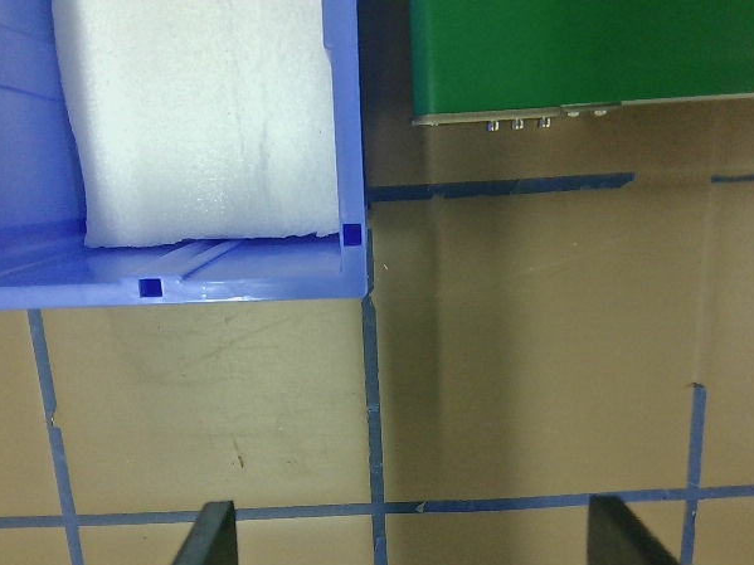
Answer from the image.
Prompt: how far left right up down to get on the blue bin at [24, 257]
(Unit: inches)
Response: Left by 7.8 in; up by 2.5 in

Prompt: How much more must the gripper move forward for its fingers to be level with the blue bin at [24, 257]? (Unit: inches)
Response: 6.6 in

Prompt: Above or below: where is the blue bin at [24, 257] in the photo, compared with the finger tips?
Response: Above

